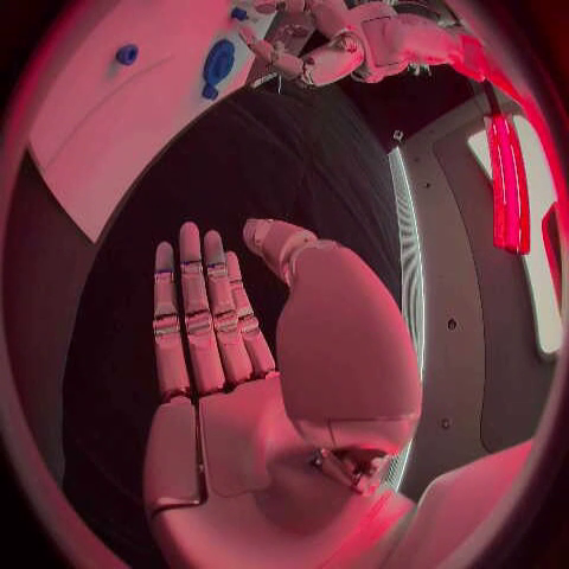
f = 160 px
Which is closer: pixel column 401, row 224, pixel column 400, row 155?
Pixel column 401, row 224.
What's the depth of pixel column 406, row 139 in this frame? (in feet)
5.9 ft.
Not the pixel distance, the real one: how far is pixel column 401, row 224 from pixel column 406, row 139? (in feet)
5.0 ft.
